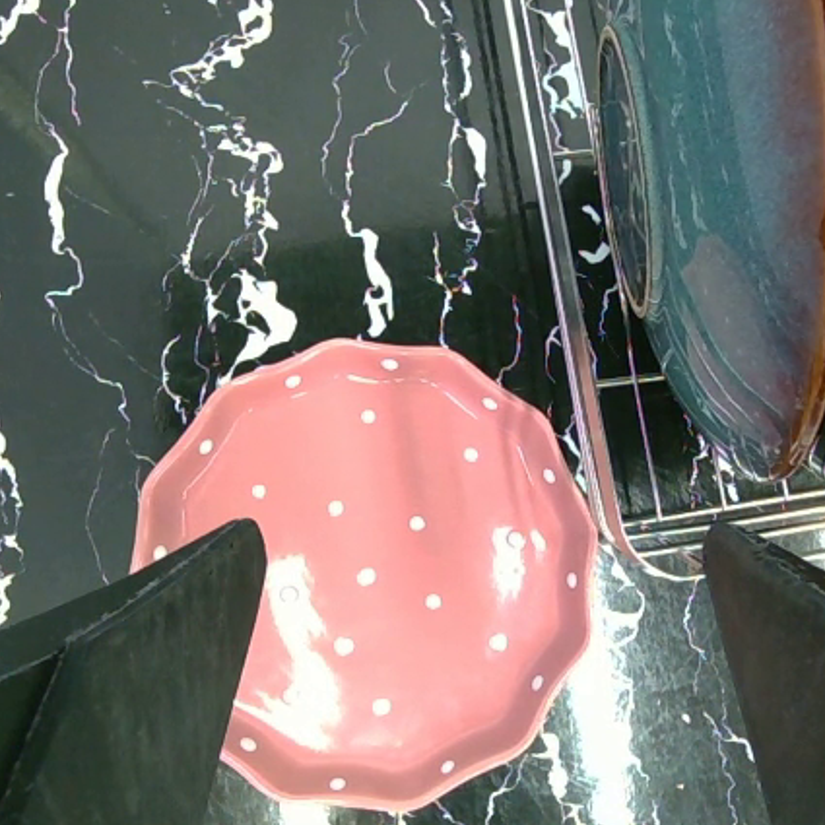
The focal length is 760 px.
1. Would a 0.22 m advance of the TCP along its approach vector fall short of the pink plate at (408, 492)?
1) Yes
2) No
2
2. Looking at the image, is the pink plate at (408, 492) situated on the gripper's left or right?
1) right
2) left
2
